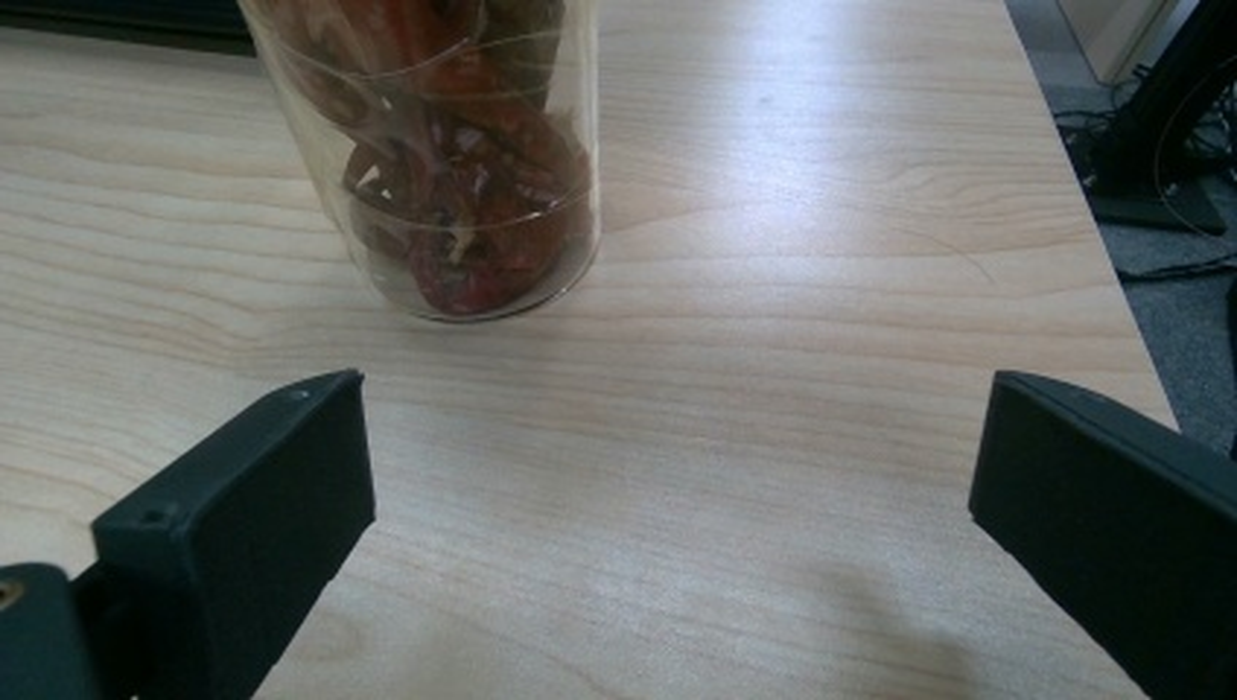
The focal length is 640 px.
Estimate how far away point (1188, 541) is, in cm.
6.2
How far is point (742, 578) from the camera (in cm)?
11.4
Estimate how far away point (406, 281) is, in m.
0.145
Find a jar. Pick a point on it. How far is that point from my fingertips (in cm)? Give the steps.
Where the fingertips would meet: pixel (667, 386), depth ≈ 11.2 cm
Jar: pixel (436, 91), depth ≈ 11.0 cm
Forward = object depth - fingertip depth = 11.0 - 11.2 = -0.2 cm
Right of the fingertips ≈ -4.0 cm
Down from the fingertips ≈ -5.1 cm
Straight-line distance = √(forward² + right² + down²) = √((-0.2)² + (-4.0)² + (-5.1)²) = 6.5 cm
